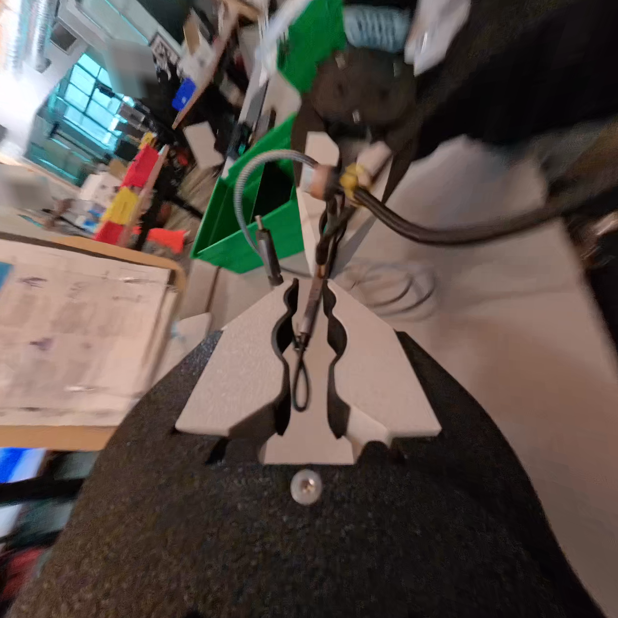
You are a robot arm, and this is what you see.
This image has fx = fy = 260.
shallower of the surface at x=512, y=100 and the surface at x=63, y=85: surface at x=512, y=100
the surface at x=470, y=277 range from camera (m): 0.25
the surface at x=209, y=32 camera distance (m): 3.26
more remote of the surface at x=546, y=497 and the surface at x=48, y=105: surface at x=48, y=105
